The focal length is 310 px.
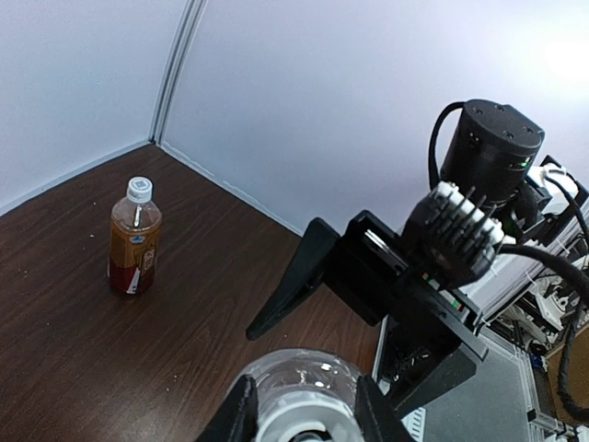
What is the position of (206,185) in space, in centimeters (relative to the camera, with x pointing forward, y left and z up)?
(69.8, 22.5, 10.6)

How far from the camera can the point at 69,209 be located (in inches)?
18.05

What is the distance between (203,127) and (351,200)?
1.331 ft

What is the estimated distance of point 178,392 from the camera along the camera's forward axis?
0.344 meters

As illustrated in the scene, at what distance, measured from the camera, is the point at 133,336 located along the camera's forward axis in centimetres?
37.0

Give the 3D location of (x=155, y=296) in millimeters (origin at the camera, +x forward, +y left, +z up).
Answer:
(434, 228, -101)

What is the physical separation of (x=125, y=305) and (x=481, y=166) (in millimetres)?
463

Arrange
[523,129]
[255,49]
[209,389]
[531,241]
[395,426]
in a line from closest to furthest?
[395,426], [523,129], [209,389], [531,241], [255,49]

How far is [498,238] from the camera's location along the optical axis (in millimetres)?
97

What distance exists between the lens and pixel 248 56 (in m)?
0.606

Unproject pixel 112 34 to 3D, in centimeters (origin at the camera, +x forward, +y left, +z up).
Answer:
(43.1, 36.2, 37.3)

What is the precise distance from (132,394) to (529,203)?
481 millimetres

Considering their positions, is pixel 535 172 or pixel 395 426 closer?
pixel 395 426

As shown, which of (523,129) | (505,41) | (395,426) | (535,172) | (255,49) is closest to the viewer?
(395,426)

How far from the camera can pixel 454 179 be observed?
0.186 metres

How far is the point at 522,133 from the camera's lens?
0.508 feet

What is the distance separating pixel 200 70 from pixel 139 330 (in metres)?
0.593

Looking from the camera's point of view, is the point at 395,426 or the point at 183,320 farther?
the point at 183,320

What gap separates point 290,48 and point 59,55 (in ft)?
1.482

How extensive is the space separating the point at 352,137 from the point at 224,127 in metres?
0.311

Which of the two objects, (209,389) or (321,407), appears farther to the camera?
(209,389)

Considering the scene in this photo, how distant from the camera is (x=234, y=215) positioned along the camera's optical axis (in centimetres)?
66.5

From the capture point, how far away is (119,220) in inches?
13.18
